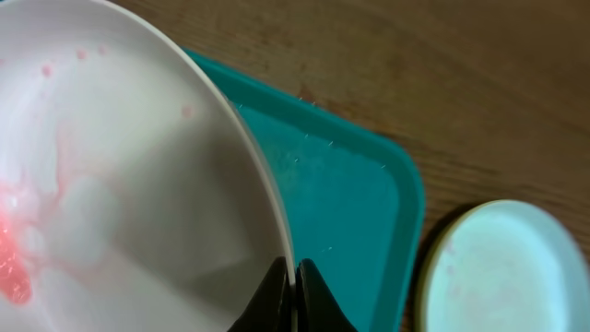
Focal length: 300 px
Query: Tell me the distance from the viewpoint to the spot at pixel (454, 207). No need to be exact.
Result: The spot at pixel (454, 207) sits about 10 inches away.
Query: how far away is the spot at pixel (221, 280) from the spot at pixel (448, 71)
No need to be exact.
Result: Just about 11 inches.
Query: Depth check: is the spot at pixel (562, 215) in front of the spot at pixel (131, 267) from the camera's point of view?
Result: nope
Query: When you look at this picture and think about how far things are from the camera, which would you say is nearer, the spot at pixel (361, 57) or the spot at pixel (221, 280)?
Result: The spot at pixel (221, 280), by the look of it.
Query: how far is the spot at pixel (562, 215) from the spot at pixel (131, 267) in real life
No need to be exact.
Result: approx 15 inches
